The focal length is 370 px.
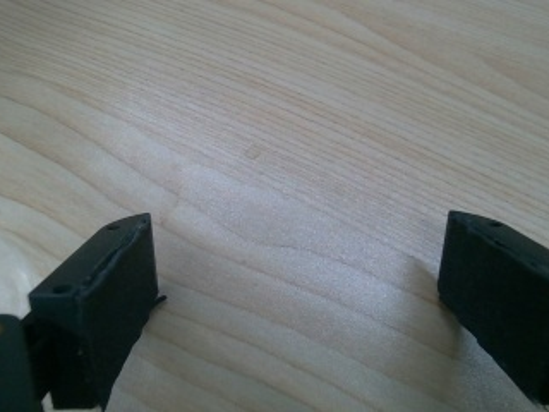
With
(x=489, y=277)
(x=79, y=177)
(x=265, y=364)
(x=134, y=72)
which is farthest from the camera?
(x=134, y=72)

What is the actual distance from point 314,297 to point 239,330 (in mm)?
22

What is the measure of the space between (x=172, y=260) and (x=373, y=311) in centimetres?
5.7

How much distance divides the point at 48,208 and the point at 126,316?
62 millimetres

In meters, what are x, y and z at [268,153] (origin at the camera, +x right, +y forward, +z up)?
(-0.002, 0.125, 0.017)

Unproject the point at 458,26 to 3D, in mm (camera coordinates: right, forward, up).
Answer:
(79, 160, 77)

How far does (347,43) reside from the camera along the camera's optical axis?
0.15 metres

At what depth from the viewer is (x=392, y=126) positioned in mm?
132

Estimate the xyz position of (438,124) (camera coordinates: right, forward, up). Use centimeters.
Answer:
(5.8, 13.3, 2.9)

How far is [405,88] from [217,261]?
9.6cm

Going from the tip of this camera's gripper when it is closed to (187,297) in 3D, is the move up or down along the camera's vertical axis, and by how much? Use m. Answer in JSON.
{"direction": "down", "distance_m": 0.018}

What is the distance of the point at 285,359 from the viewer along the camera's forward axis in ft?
0.31

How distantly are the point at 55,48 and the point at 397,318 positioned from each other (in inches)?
6.39

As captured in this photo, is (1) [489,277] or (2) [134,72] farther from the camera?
(2) [134,72]

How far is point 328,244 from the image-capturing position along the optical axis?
0.358 ft

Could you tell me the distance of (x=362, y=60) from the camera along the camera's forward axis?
0.15 m

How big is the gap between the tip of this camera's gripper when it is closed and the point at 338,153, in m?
0.03

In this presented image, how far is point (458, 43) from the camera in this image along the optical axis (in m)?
0.15

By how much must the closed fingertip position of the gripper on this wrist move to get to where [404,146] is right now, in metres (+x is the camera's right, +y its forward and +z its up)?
(0.038, 0.015, 0.027)

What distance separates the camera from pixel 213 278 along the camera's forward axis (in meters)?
0.10

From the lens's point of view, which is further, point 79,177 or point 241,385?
point 79,177

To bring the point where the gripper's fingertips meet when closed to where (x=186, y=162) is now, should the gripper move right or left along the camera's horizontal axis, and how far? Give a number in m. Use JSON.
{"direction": "left", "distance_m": 0.035}

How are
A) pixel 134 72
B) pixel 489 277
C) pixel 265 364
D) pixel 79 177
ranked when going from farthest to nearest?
pixel 134 72, pixel 79 177, pixel 265 364, pixel 489 277

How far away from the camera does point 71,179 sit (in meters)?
0.12

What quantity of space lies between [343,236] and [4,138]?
0.12m

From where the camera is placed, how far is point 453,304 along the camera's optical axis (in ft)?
0.30

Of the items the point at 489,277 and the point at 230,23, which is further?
the point at 230,23
